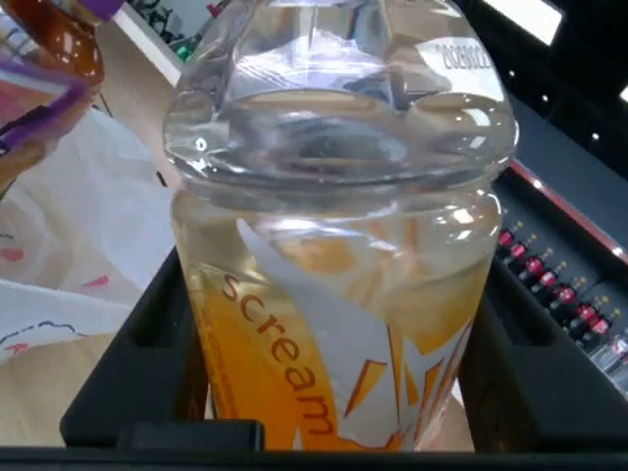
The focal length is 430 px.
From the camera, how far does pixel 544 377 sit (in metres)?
0.076

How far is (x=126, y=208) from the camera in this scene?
0.329m

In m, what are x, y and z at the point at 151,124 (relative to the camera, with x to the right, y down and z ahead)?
(-0.270, -0.183, 0.700)

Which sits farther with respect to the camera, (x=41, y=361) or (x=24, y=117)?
(x=41, y=361)

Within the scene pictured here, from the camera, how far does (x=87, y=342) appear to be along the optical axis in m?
0.351

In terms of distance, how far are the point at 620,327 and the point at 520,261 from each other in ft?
1.545

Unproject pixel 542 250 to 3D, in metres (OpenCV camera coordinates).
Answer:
(1.043, 0.069, 2.011)

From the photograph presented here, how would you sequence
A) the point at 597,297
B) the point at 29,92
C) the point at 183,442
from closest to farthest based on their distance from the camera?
the point at 183,442, the point at 29,92, the point at 597,297

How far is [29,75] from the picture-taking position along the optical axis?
0.646 ft

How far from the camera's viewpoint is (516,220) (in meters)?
2.107

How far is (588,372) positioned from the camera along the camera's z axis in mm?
77

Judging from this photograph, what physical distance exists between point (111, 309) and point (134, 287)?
4.1 cm

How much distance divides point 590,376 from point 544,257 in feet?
7.049

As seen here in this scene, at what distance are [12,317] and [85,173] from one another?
0.435ft

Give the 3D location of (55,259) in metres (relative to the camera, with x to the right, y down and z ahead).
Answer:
(-0.196, 0.018, 0.318)

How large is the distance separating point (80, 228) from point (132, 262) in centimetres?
5.2

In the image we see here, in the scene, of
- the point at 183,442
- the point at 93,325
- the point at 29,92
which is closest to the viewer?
the point at 183,442

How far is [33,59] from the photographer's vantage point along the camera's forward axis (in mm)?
196

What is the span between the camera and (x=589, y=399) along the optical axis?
0.072 metres

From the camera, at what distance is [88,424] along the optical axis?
0.221 ft

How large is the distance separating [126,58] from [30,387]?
0.614 metres

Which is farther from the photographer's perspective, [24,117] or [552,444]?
[24,117]

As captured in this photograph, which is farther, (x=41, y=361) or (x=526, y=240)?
(x=526, y=240)
